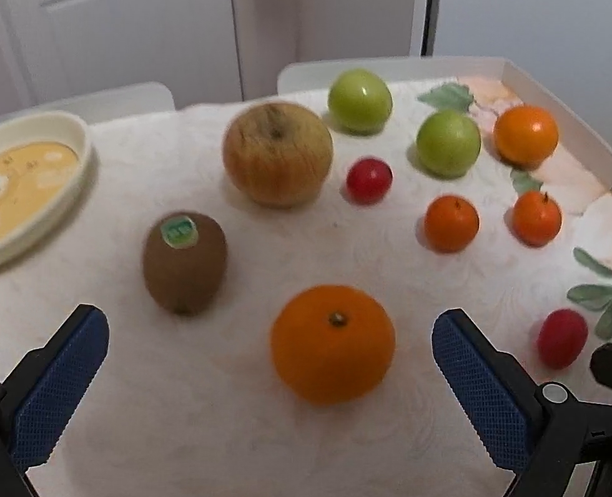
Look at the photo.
the floral cloth @ column 182, row 442 distance from viewpoint = 16.0 centimeters.
more remote of the spot at column 37, row 161 and the kiwi @ column 185, row 263 = The spot at column 37, row 161.
the empty cream dish @ column 0, row 191 or the yellowish apple @ column 276, row 153 in front = The yellowish apple.
the large orange @ column 333, row 344 distance to camera = 15.4 centimeters.
est. distance the kiwi @ column 185, row 263 to the spot at column 438, row 480 = 16.6 centimeters.
sensor-to-small red fruit @ column 369, row 178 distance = 25.1 centimeters.
viewer distance to the spot at column 103, row 30 = 92.4 centimeters.
the spot at column 125, row 141 distance from lens = 31.4 centimeters.
